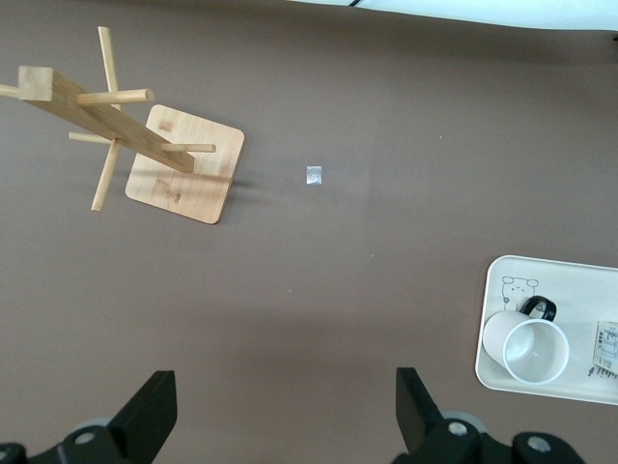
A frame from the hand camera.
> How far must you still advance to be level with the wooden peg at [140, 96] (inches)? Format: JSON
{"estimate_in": 5.2}
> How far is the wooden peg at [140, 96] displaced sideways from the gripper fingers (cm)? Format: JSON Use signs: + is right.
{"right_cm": -12.0}
